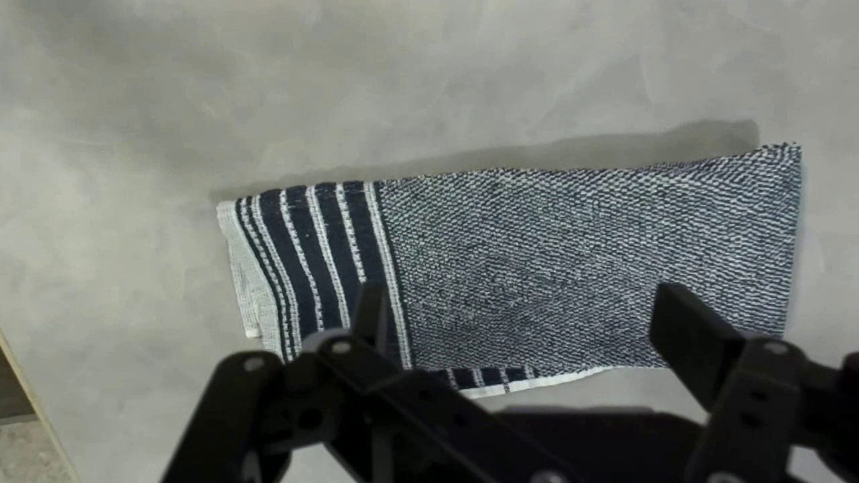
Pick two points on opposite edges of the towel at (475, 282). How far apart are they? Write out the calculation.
Physical span ≈ 39.4 cm
Opposite edges: (239, 302), (792, 256)
Apparent span = √((792 - 239)² + (302 - 256)²) = 555 px
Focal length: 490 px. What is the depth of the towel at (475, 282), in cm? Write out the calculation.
Depth = focal length × physical span / apparent span = 490 × 39.4 / 555 = 34.8 cm
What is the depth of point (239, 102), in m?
0.327
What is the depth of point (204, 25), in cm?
31.1
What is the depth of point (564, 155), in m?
0.337
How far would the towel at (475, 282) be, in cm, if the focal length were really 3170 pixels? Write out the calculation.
Depth = focal length × physical span / apparent span = 3170 × 39.4 / 555 = 225.0 cm
